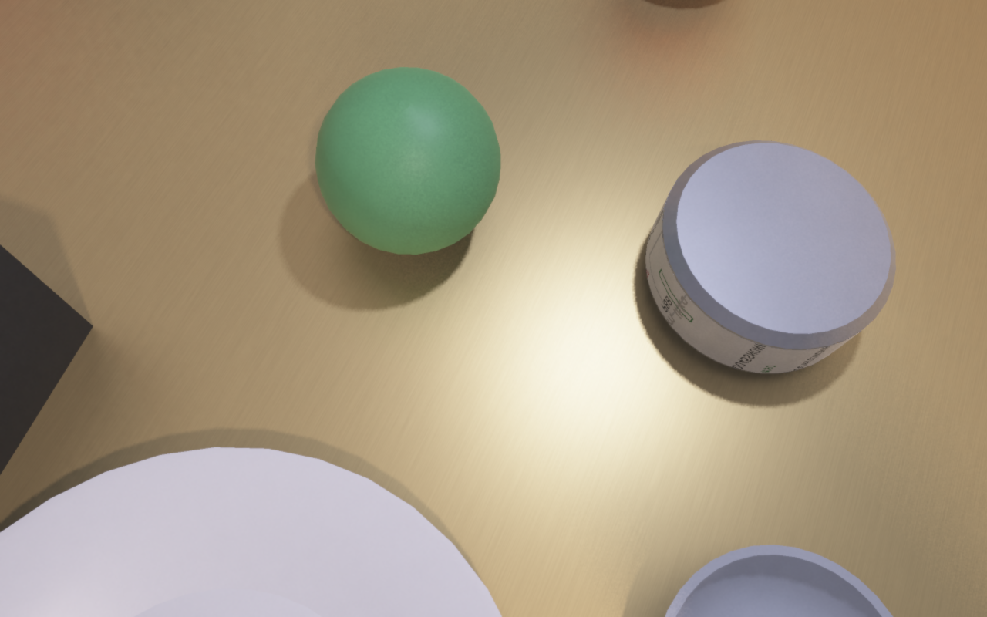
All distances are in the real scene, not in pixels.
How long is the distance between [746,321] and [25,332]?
0.237m

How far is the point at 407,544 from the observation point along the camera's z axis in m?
0.246

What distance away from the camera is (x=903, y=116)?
0.344m

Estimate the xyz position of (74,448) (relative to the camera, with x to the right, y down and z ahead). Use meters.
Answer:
(-0.145, 0.048, 0.269)

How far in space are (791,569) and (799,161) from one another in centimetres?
14.5

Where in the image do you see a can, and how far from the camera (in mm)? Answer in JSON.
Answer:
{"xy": [769, 257], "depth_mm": 273}

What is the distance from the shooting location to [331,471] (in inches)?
9.88

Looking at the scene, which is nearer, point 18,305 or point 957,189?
point 18,305

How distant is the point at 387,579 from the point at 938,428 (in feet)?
0.681

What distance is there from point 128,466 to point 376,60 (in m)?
0.196

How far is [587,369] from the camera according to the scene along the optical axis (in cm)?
29.0

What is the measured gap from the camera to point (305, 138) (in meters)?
0.323

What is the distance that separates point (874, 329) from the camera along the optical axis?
303 millimetres

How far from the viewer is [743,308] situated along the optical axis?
0.867 ft

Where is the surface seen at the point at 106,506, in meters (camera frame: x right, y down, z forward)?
(-0.122, 0.063, 0.246)

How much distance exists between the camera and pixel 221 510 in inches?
9.86

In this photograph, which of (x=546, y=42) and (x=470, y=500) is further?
(x=546, y=42)

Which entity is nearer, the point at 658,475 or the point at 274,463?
the point at 274,463
